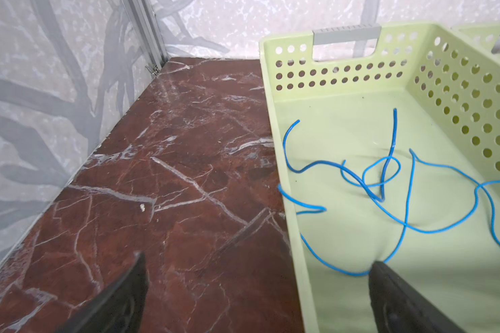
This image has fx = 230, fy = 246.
Input: How far do I need to slide sideways to line up with the green basket seen at x=480, y=120? Answer in a sentence.
Output: With respect to the gripper tips, the lateral displacement of the green basket seen at x=480, y=120 is 8.2 inches to the right.
Input: What advance is still needed to bring the fingertips level with the green basket seen at x=480, y=120? Answer in a sentence.
Output: The approach depth from the fingertips to the green basket seen at x=480, y=120 is about 5.4 inches.
Input: To get the green basket seen at x=480, y=120 straight ahead of the gripper, up or down in its camera view? Answer in a sentence.
Output: For the fingers to point right at the green basket seen at x=480, y=120, the wrist-cam view says move up.
